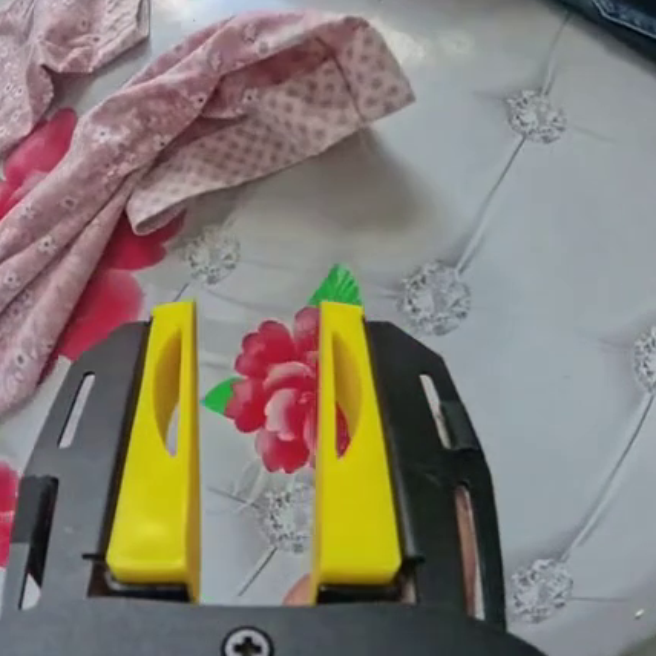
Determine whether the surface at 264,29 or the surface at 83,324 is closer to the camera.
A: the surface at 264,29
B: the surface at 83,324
A
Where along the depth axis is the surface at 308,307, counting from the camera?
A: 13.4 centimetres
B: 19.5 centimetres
B
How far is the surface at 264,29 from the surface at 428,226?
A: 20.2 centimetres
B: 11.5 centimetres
B
